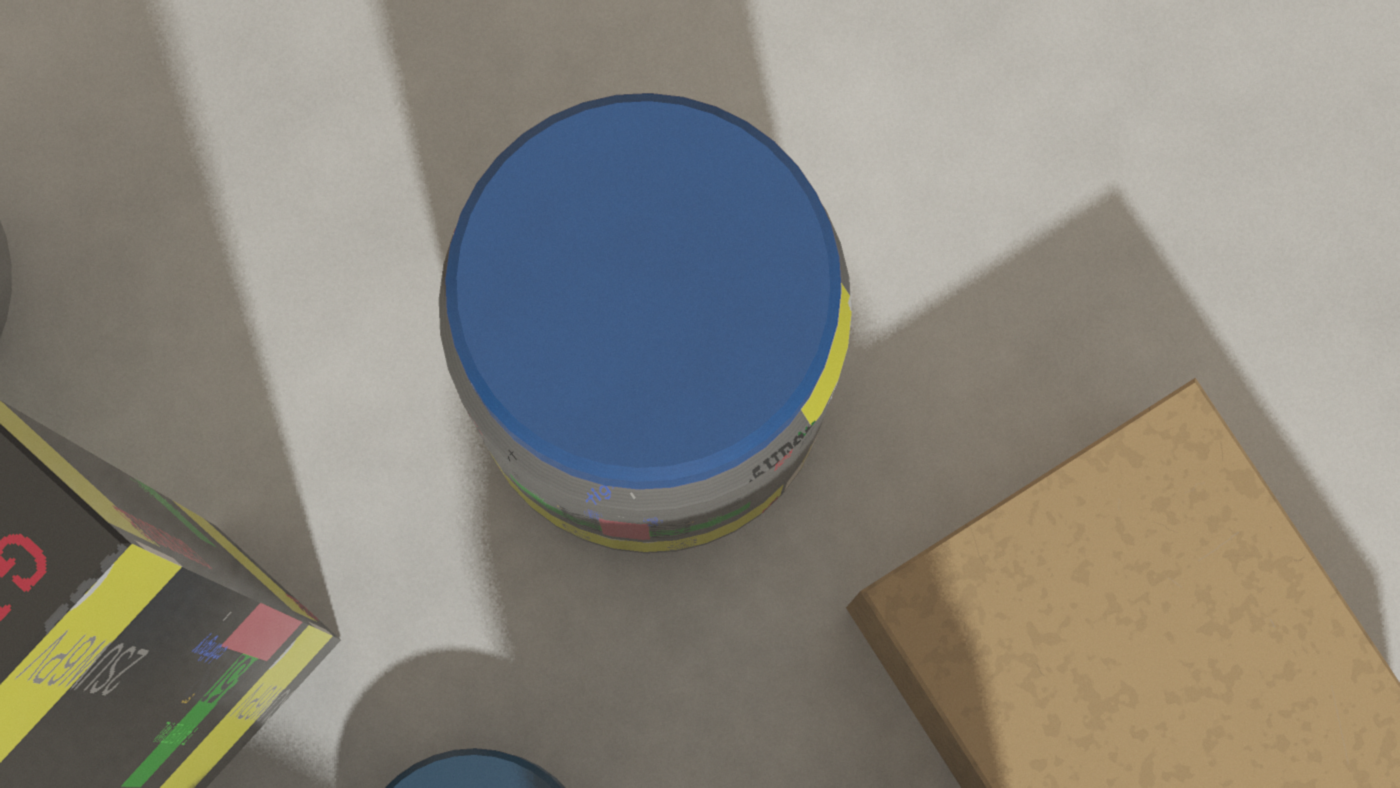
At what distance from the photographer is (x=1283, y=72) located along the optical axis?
0.54 metres

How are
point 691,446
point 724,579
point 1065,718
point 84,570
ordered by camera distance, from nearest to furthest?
point 84,570 → point 691,446 → point 1065,718 → point 724,579

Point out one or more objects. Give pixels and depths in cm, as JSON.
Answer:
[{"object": "jar", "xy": [645, 319], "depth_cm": 42.2}]

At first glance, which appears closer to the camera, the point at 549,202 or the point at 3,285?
the point at 549,202

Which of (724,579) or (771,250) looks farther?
(724,579)

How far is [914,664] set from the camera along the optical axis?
1.548 ft

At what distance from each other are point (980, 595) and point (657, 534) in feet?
0.20

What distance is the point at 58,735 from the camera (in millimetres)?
364

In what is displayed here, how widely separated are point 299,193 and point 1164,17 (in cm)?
18.3

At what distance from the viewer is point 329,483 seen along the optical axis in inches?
20.51

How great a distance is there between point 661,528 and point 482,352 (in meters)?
0.06

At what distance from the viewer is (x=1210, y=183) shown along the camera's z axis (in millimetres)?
532

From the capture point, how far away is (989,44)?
536 millimetres

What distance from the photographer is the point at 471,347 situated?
1.380ft

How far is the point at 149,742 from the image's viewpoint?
42.5 centimetres

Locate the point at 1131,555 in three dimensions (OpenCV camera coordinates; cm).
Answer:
(8.0, 3.0, 47.5)

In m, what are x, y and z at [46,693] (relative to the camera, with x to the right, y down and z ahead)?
(-0.086, 0.040, 0.339)

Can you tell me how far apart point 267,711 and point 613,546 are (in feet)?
0.25
